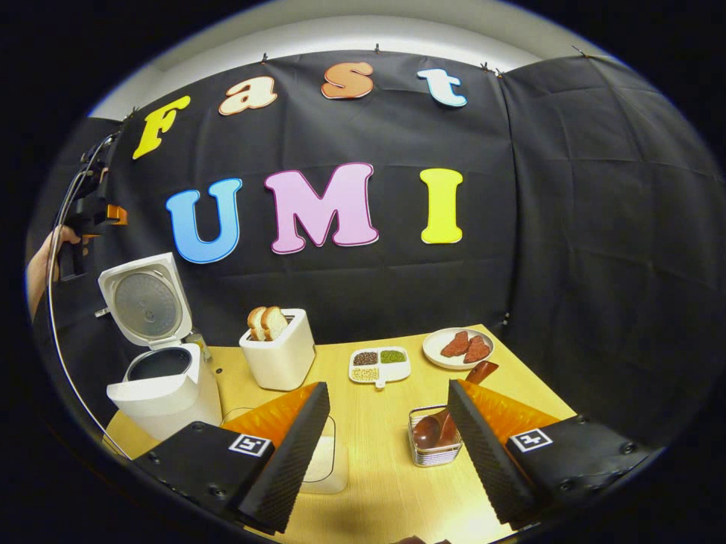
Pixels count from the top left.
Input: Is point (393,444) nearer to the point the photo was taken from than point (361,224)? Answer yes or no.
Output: yes
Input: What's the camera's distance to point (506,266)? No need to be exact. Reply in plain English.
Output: Somewhere near 35 inches.
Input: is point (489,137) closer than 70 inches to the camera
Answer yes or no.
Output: yes
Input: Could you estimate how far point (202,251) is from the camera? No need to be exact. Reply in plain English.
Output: 28 inches, roughly.
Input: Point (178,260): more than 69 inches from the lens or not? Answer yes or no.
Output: no
